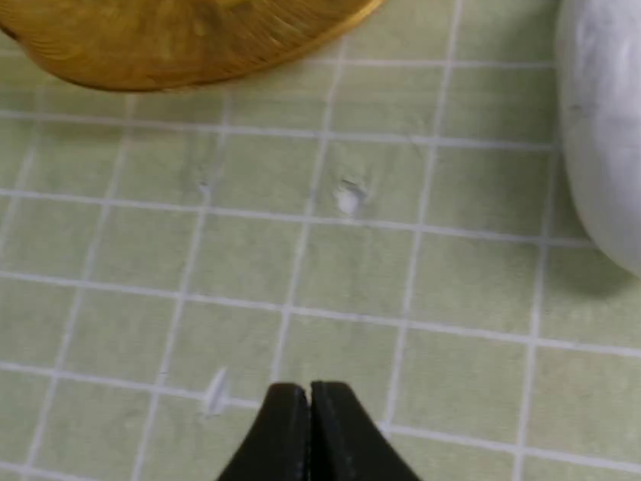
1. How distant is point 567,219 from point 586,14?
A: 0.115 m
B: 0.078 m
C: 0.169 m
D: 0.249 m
B
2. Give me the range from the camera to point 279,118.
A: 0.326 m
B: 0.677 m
A
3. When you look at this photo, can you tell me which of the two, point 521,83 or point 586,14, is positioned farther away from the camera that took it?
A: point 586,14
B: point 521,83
B
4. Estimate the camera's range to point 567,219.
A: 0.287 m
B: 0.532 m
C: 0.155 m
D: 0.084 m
A
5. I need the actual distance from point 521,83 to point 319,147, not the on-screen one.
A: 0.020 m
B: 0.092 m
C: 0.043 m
B
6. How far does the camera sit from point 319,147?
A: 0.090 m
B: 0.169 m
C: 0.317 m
C
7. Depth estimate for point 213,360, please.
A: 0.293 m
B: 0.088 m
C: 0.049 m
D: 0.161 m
A
